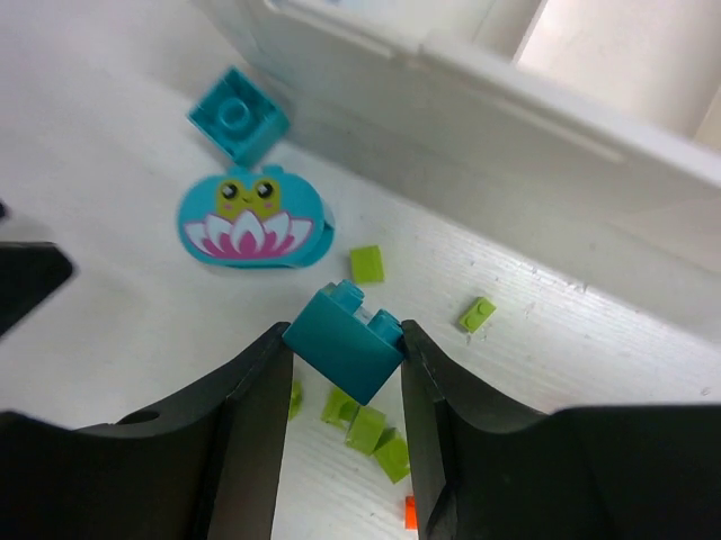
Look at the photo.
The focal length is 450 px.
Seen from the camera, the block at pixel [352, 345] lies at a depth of 5 inches.
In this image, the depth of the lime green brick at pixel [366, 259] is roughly 8 inches.
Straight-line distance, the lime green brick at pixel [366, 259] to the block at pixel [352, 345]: 3 inches.
